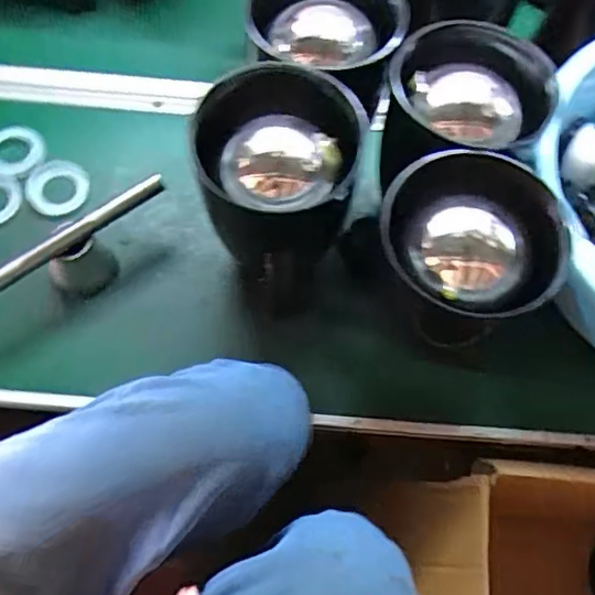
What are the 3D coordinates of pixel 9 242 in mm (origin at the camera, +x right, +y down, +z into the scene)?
(-292, -55, 624)

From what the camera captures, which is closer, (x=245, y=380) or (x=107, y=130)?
(x=245, y=380)

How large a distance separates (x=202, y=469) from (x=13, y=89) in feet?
1.74

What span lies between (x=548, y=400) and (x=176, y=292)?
36.7 cm

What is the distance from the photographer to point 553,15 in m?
0.69

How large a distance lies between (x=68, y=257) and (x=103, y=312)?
0.06m

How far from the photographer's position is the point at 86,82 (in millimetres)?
698

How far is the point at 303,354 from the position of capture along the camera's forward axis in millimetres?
598

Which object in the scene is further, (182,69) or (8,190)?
(182,69)

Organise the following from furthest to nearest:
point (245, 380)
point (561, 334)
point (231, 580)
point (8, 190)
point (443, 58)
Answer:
1. point (8, 190)
2. point (561, 334)
3. point (443, 58)
4. point (245, 380)
5. point (231, 580)

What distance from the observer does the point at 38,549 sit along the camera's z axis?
406 millimetres

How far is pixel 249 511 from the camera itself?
46.6 cm

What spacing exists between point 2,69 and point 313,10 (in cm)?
38.9

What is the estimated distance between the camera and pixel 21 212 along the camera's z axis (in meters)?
0.62

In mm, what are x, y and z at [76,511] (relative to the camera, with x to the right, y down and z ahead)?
(-147, 142, 408)

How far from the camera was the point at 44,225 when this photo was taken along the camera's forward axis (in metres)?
0.62

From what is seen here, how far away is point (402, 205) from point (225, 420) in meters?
0.20

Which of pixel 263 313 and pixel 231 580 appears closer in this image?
pixel 231 580

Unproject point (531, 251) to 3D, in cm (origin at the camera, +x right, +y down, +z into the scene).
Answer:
(16.6, -3.2, 43.6)

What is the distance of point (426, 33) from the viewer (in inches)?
19.36

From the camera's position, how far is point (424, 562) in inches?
20.23

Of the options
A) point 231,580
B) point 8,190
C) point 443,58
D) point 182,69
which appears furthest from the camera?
point 182,69

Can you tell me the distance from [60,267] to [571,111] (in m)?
0.51
